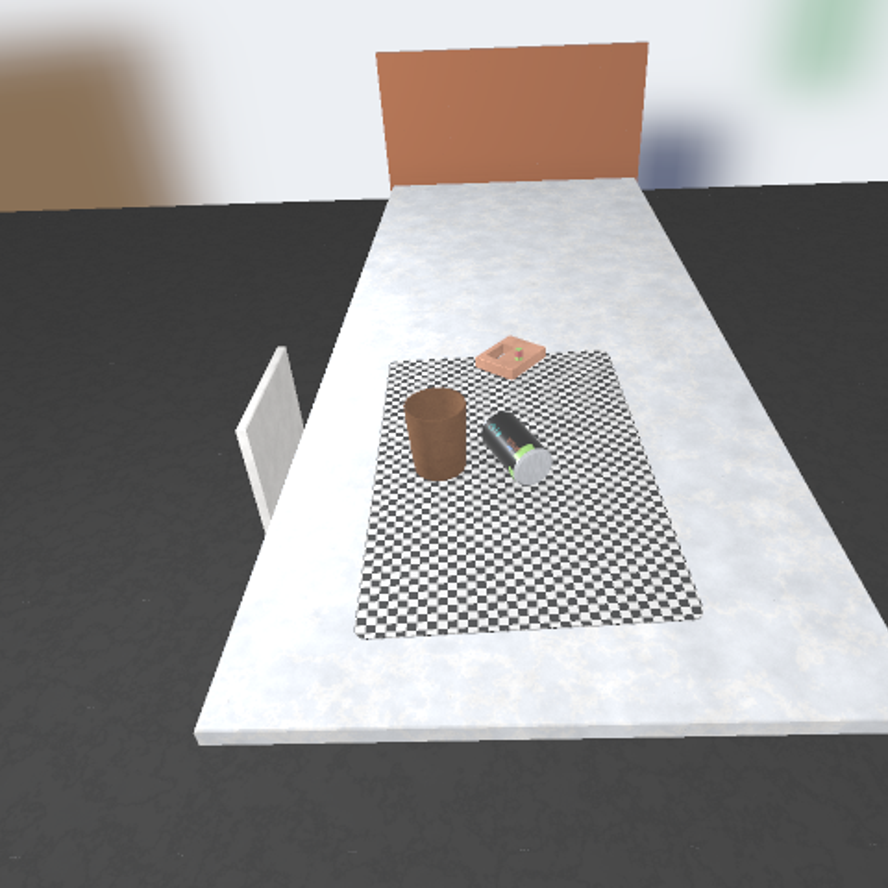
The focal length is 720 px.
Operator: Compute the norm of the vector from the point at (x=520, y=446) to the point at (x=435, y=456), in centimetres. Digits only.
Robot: 12.8
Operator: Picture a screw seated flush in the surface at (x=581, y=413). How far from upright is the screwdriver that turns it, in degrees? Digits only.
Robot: 0
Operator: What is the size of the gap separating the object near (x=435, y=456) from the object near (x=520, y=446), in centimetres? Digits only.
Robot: 3.0
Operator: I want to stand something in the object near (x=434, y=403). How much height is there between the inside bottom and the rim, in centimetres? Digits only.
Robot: 11.2
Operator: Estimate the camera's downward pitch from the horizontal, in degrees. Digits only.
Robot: 36
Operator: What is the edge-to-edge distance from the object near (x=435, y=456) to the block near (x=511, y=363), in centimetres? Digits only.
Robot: 23.8
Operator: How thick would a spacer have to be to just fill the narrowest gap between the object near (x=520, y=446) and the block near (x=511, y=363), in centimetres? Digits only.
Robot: 19.0
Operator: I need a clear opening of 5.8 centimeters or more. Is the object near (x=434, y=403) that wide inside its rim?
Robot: yep
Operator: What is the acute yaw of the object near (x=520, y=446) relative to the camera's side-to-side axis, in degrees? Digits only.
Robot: 68
